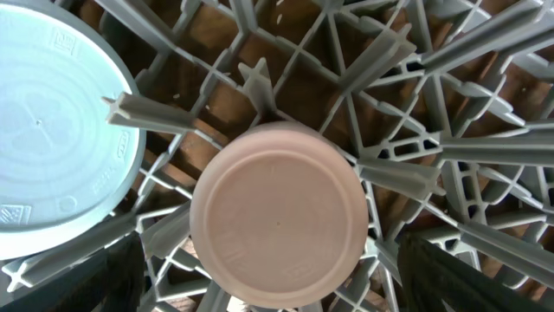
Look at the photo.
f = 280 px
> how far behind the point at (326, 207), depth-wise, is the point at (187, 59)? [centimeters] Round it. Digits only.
9
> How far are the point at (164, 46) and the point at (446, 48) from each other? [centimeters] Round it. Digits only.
16
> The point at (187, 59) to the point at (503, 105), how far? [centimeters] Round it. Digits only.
19
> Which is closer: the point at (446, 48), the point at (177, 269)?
point at (446, 48)
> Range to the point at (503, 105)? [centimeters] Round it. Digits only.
16
